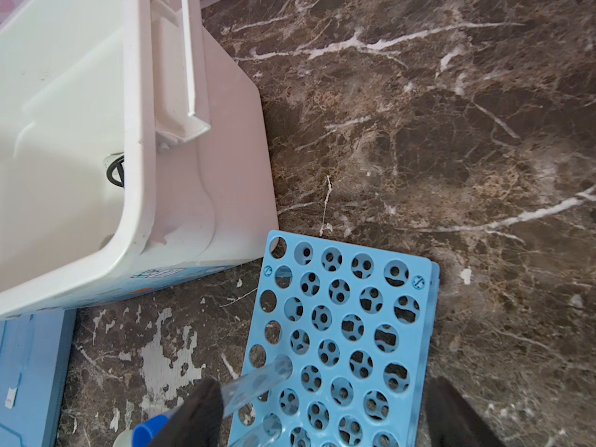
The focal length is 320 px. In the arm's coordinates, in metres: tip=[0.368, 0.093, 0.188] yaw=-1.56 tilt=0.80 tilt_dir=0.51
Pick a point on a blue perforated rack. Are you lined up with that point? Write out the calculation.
Blue perforated rack: pixel (342, 348)
Where the gripper would land if it went straight down: (401, 340)
Error right in the picture ≈ -0.040 m
Error up in the picture ≈ -0.008 m
Picture right, in the arm's axes = (cos(yaw), sin(yaw)) = (cos(-1.56), sin(-1.56)) = (0.011, -1.000)
Picture up, in the arm's axes = (-sin(yaw), cos(yaw)) = (1.000, 0.011)
Move = error right · picture right + error up · picture up = -0.040 · (0.011, -1.000) + (-0.008) · (1.000, 0.011) = (-0.008, 0.040) m
Target = tip + move = (0.368, 0.093) + (-0.008, 0.040) = (0.360, 0.133) m
Distance to move = √((-0.008)² + 0.040²) = 0.041 m
Lined up (within 0.02 m)? 0.041 ≥ 0.02, so no
